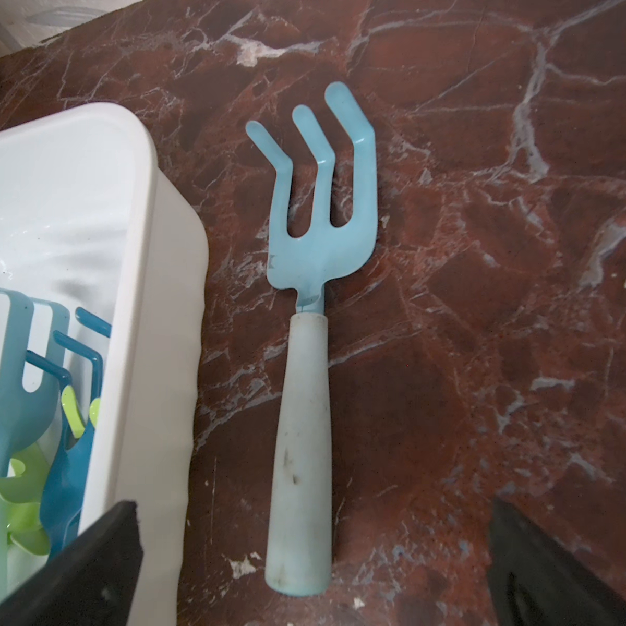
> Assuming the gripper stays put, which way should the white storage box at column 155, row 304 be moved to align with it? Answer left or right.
Right
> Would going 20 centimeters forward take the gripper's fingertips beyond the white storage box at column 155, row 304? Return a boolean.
True
